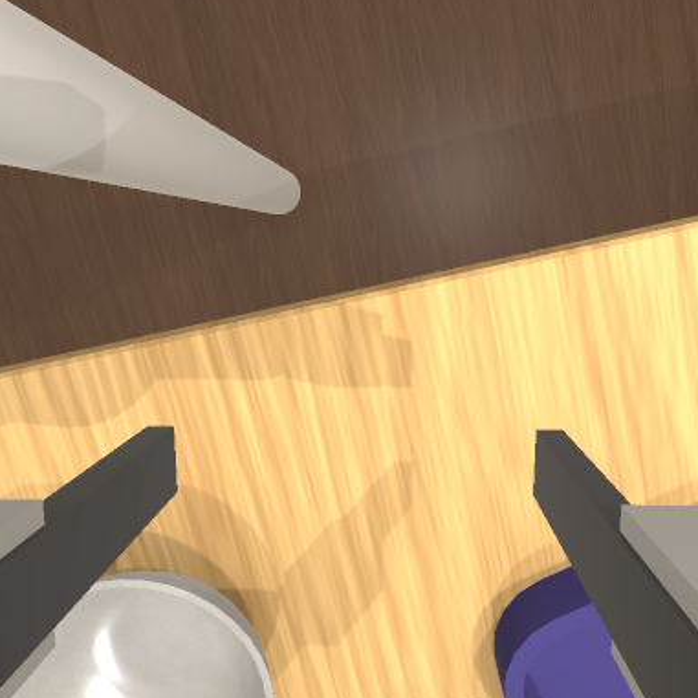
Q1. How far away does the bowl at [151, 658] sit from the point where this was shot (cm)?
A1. It's 22.4 cm away.

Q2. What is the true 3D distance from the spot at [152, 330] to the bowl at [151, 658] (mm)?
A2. The distance is about 902 mm.

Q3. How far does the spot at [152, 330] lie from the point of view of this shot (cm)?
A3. Estimated at 105.1 cm.

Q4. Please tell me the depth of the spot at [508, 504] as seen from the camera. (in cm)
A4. Its depth is about 19.8 cm.

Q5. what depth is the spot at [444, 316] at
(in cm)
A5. The spot at [444, 316] sits about 18.3 cm away.

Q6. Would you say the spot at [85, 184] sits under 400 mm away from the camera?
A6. no

